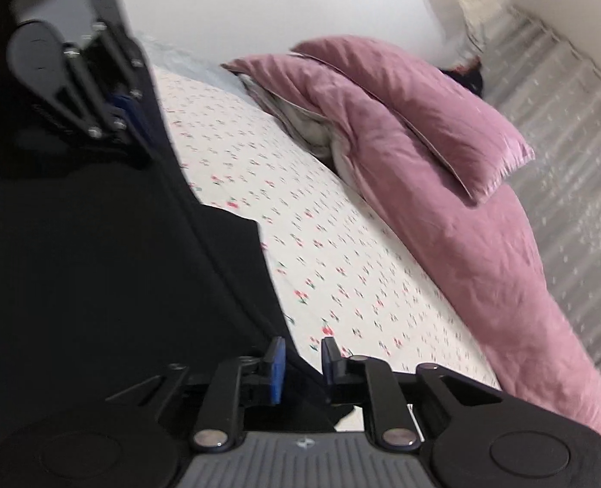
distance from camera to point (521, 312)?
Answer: It's 51.9 cm away.
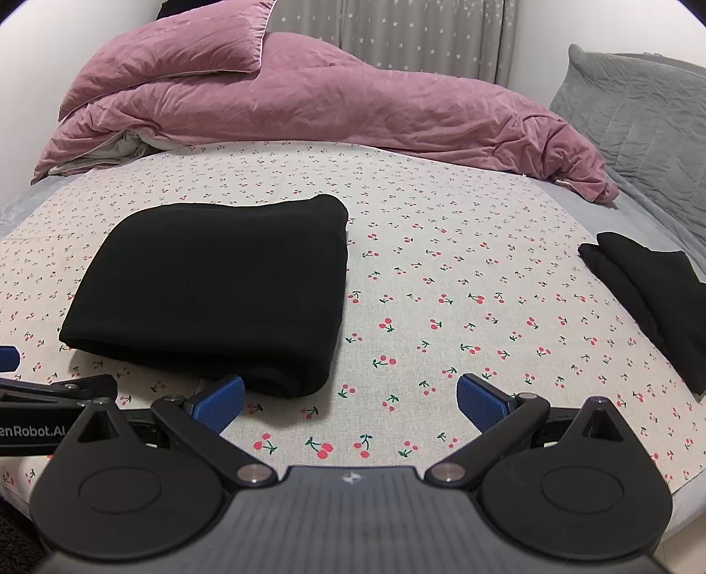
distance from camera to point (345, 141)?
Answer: It's 69.6 cm away.
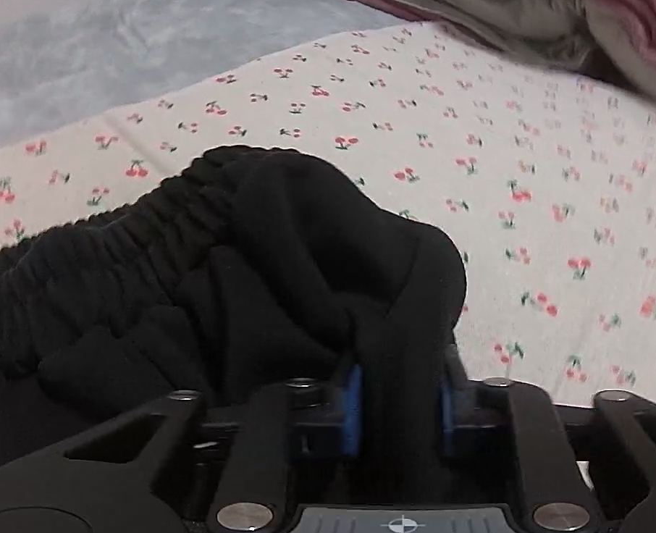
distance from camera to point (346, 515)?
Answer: It's 6.3 cm away.
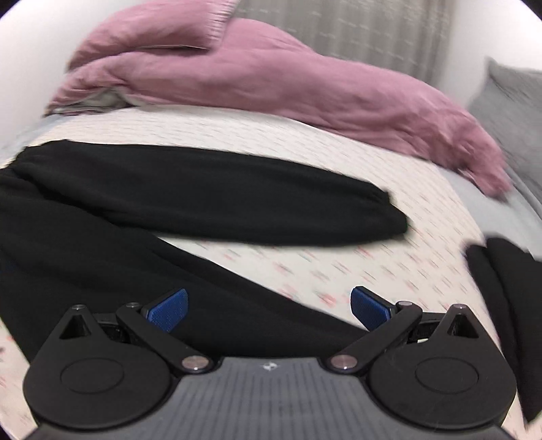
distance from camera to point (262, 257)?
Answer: It's 26.5 cm away.
